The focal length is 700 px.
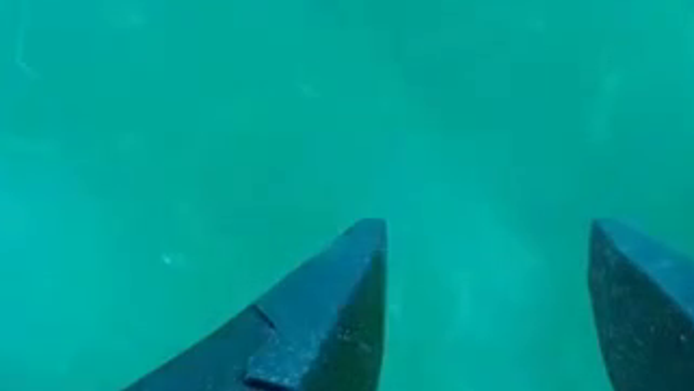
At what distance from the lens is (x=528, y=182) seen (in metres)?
0.221

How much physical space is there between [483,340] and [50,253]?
188 millimetres

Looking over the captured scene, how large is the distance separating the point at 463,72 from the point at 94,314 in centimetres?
17.5

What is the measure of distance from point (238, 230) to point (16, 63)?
0.482ft

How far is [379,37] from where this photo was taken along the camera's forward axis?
0.252m

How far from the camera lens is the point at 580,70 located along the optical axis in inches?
8.54

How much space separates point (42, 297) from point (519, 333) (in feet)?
0.659

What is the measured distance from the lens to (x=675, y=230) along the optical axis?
19.9 centimetres

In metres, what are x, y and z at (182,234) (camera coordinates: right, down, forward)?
(-0.061, 0.014, 0.282)

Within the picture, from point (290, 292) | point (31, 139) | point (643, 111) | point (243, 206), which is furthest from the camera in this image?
point (31, 139)

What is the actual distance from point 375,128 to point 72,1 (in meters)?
0.165

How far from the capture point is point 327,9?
0.263m

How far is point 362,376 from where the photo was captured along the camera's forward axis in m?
0.085

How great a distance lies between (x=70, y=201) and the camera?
0.311 metres

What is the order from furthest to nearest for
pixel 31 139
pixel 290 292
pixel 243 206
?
pixel 31 139
pixel 243 206
pixel 290 292

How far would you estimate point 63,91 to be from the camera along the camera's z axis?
1.052ft

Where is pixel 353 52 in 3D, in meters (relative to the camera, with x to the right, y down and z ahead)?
(0.003, -0.052, 0.256)

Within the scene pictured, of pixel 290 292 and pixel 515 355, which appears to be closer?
pixel 290 292

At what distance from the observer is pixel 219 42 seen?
28.4 cm

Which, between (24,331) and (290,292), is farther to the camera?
(24,331)

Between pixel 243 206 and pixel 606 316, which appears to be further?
pixel 243 206

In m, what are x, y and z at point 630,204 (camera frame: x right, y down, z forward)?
(0.086, 0.003, 0.206)

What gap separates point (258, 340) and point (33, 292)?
0.891 ft
